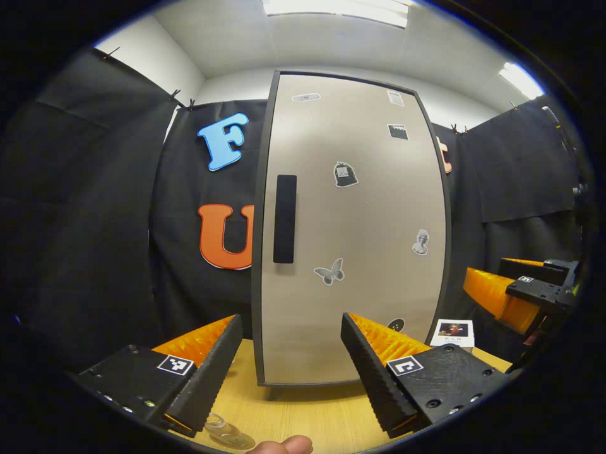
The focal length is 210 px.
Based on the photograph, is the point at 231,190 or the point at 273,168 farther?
the point at 231,190

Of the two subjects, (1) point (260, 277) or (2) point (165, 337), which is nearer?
(1) point (260, 277)

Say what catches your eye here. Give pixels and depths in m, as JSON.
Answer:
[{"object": "closed cabinet door", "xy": [356, 232], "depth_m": 0.323}]

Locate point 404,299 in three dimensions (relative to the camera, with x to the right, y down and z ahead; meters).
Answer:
(0.191, 0.153, 0.322)

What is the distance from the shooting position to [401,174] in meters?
0.338

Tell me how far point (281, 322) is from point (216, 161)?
78.2 centimetres

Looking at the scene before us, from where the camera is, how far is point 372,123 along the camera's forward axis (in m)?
0.344

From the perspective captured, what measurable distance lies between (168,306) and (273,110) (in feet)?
3.058

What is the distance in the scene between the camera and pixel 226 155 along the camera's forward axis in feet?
2.602

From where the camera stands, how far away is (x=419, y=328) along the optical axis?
31.9cm

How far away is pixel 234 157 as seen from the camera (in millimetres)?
796

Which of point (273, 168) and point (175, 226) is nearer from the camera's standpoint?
point (273, 168)

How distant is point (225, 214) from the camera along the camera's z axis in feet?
2.459

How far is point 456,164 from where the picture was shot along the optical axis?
0.874 meters

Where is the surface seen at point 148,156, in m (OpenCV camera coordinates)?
(-0.682, -0.357, 0.644)

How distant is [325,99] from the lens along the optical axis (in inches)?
13.45

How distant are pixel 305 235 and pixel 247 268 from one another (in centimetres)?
49.0

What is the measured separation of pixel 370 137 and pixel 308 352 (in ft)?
1.557
